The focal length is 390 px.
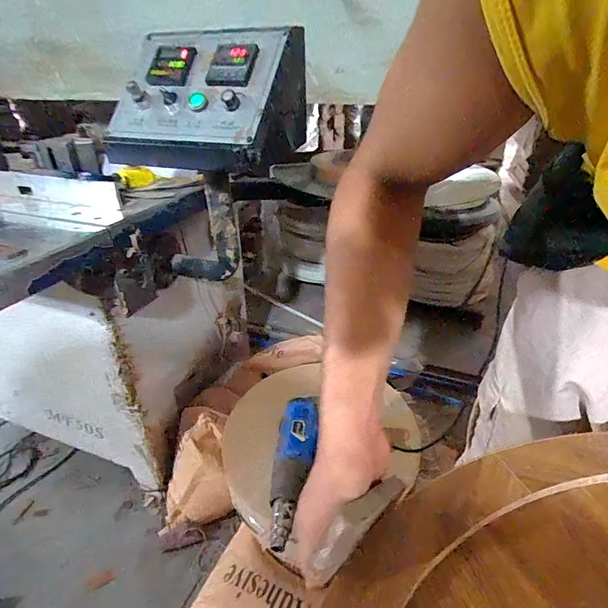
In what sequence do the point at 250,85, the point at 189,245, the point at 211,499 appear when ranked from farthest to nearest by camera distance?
the point at 211,499 > the point at 189,245 > the point at 250,85

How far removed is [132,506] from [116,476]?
4.45 inches

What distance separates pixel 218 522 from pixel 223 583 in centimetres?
34.1

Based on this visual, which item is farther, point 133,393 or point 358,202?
point 133,393

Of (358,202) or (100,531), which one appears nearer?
(358,202)

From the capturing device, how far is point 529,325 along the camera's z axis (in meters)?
0.474

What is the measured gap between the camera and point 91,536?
1016 mm

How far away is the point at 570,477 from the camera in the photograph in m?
0.333

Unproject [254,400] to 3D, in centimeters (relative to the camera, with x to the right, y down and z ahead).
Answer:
(-13.0, 25.1, 100.9)

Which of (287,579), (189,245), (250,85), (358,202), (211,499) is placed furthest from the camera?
(211,499)

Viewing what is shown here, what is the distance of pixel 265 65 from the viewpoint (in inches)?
23.95

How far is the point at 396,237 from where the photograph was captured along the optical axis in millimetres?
429

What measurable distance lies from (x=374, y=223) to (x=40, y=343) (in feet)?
2.924

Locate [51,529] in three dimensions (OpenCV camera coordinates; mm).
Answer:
(-668, 595, 1023)

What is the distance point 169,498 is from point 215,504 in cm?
13.4

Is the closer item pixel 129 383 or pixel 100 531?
pixel 129 383

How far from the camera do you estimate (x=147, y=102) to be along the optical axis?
62.7 cm

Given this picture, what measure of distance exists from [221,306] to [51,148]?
0.563m

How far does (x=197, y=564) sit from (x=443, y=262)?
957 millimetres

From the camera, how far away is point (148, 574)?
0.955 metres

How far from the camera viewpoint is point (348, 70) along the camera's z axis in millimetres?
1256

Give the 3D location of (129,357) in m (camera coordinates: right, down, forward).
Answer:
(-0.393, 0.121, 0.869)

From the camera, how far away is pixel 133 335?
0.865 meters
